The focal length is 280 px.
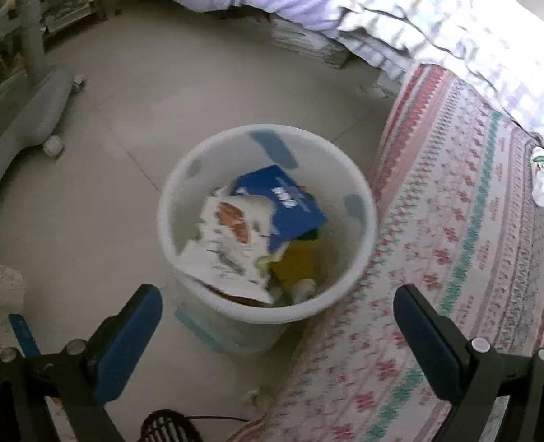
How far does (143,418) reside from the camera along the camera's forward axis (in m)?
0.366

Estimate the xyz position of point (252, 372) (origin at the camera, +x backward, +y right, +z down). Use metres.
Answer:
(-0.425, -0.035, 0.260)

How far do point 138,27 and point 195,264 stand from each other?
1.215m

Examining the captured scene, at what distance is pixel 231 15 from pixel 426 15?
2.846ft

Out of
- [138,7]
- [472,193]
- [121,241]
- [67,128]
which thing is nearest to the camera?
[472,193]

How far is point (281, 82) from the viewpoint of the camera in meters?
0.748

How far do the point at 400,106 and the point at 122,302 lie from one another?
0.565m

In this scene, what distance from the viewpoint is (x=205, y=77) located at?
0.734 m

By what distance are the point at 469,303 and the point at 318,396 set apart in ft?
0.509

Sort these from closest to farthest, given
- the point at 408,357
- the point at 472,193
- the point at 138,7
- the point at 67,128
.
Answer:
the point at 408,357 < the point at 472,193 < the point at 67,128 < the point at 138,7

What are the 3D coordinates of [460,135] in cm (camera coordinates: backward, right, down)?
(-28.6, 24.3, -10.8)

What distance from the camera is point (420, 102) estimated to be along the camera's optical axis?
305 millimetres

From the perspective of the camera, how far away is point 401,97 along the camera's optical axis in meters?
0.332

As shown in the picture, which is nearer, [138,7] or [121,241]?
[121,241]

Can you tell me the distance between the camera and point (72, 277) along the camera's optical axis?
46.2cm

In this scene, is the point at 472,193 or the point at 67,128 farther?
the point at 67,128

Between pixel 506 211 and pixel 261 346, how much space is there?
357 mm

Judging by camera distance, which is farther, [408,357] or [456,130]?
[456,130]

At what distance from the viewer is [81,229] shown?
0.508m

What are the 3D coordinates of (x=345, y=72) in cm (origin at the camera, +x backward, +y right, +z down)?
(-80.6, 24.1, -48.9)

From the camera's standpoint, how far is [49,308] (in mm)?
427

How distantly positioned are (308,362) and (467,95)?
0.437m

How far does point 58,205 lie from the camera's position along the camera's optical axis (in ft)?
1.712
